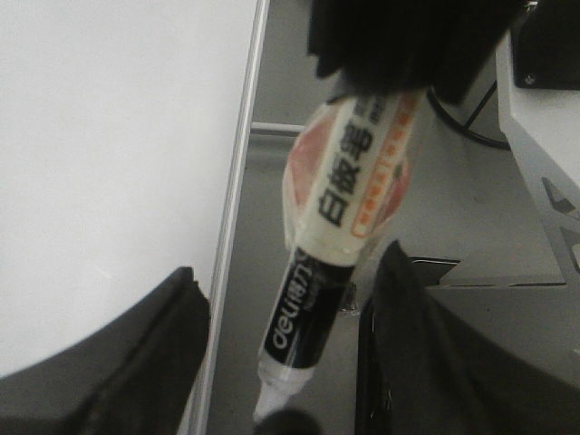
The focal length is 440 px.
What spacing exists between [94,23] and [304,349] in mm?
300

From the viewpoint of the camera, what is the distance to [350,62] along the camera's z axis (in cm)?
8.8

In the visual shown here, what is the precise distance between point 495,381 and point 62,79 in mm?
307

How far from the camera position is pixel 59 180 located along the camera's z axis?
28.5cm

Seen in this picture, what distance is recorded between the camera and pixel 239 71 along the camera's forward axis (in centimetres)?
44.4

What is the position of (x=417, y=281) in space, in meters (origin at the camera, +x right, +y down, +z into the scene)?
(0.029, 0.020, 0.104)

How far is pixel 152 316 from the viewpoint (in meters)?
0.092

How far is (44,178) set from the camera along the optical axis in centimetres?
27.8

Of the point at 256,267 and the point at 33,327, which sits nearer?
the point at 33,327

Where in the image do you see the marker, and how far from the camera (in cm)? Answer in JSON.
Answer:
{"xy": [335, 236], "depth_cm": 9.7}

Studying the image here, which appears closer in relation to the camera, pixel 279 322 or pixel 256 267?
pixel 279 322

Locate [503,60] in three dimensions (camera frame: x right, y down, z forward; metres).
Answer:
(0.174, -0.112, 0.366)

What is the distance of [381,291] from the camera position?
0.384 ft

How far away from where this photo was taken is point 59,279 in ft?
0.916

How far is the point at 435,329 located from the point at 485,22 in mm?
56

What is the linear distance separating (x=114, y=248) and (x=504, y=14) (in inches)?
11.65

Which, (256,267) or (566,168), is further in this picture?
(256,267)

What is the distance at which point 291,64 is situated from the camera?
4.019ft
